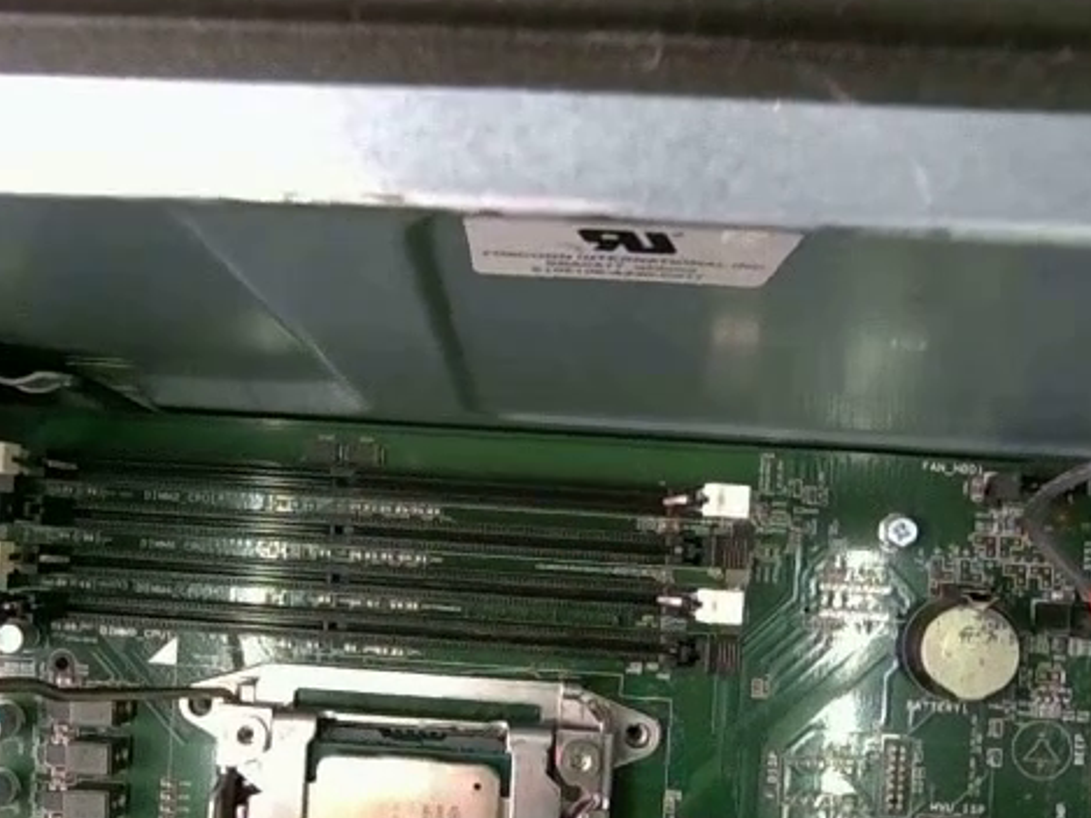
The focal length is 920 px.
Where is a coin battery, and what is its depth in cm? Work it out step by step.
Pixel: (957, 644)
Edge pixels: (954, 699), (965, 597)
Span in the image = √((965 - 954)² + (699 - 597)²) = 103 px
Physical span ≈ 2.1 cm
Distance from the camera = focal length · physical span / span in the image = 920 · 2.1 / 103 = 18.8 cm
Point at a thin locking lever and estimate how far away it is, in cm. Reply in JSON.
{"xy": [136, 693], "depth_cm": 17.8}
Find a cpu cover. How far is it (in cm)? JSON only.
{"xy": [252, 779], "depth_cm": 19.5}
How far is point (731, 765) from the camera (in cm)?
19.4
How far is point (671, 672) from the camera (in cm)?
19.5
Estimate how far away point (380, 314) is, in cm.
11.4
